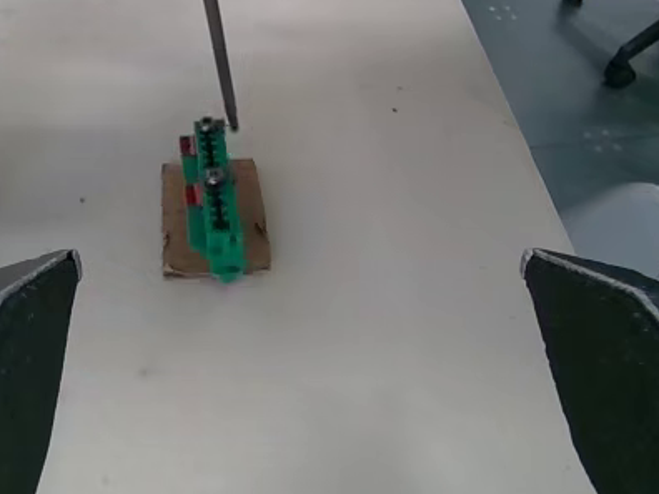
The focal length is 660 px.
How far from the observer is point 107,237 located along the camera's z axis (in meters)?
0.169

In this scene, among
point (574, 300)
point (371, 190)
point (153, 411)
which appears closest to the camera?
point (574, 300)

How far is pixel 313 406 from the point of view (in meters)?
0.148

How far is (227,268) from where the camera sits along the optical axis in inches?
6.31

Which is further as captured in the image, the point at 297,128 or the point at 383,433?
the point at 297,128

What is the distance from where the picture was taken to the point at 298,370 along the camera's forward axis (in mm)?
153

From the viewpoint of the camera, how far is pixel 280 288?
166 mm

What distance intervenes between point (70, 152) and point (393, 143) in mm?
99

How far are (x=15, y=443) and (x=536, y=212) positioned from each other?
15.9cm

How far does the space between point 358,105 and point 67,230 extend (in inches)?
4.00

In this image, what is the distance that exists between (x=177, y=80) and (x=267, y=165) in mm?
48

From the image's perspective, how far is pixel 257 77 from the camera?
218 millimetres

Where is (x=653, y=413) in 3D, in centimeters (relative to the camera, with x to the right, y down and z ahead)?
(3.5, 1.8, 7.5)

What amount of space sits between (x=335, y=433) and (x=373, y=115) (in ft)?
0.357

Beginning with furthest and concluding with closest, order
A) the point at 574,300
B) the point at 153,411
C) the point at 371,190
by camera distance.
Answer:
the point at 371,190 → the point at 153,411 → the point at 574,300

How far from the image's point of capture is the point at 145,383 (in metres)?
0.146

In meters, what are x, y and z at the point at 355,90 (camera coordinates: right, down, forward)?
(0.008, -0.053, 0.220)

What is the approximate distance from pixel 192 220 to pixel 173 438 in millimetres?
55

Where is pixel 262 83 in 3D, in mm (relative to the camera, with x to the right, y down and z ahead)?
(-23, -55, 216)

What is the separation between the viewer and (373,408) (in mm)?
149

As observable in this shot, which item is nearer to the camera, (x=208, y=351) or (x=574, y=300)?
(x=574, y=300)

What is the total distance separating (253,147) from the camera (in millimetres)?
197
